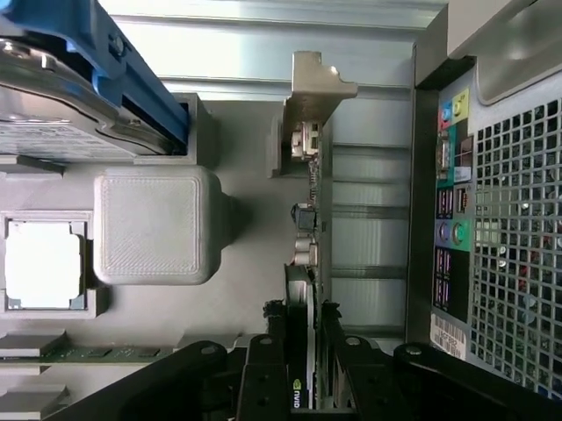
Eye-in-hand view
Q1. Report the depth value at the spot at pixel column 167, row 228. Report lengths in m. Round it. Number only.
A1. 0.08

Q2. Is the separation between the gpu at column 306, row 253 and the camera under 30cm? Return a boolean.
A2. True

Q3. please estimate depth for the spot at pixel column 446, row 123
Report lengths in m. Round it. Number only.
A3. 0.19

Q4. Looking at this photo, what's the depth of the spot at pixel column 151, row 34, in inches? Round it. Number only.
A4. 9

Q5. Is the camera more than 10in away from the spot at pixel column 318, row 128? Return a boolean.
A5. False

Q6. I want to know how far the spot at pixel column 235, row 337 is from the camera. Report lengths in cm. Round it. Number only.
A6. 22

